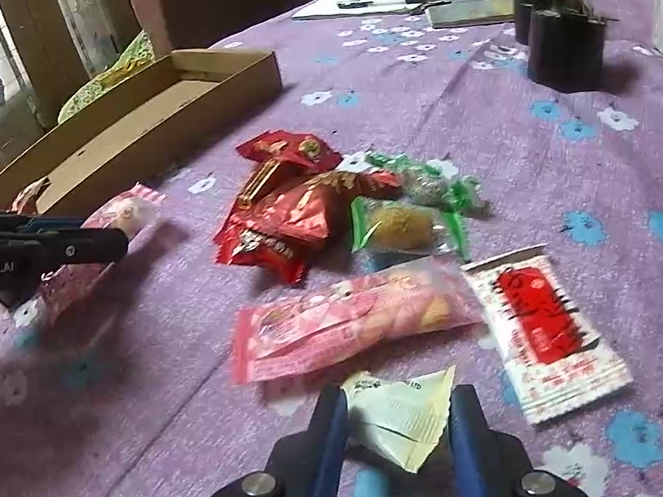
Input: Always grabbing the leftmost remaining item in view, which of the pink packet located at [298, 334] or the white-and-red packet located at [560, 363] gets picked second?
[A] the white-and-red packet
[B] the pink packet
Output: A
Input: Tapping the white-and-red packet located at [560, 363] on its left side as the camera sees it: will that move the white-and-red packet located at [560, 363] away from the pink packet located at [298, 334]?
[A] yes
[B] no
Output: A
